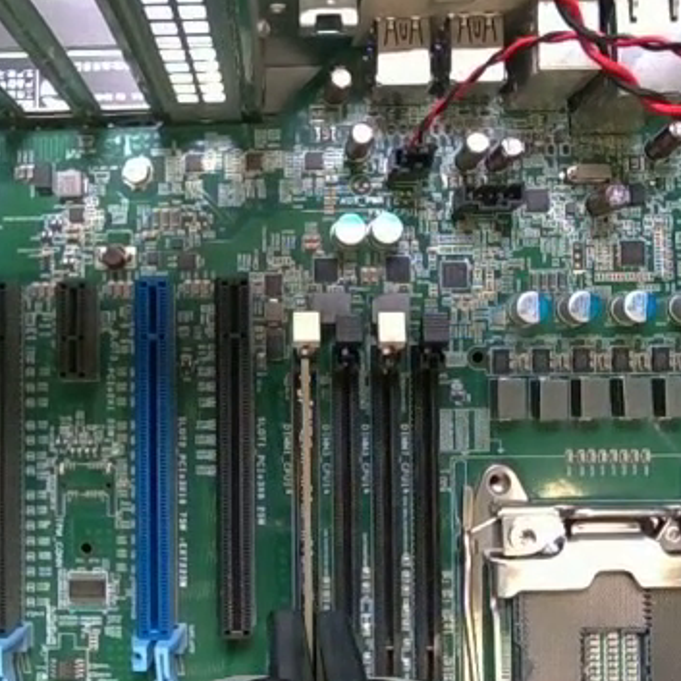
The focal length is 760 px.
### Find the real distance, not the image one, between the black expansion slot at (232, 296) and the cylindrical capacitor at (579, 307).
88 mm.

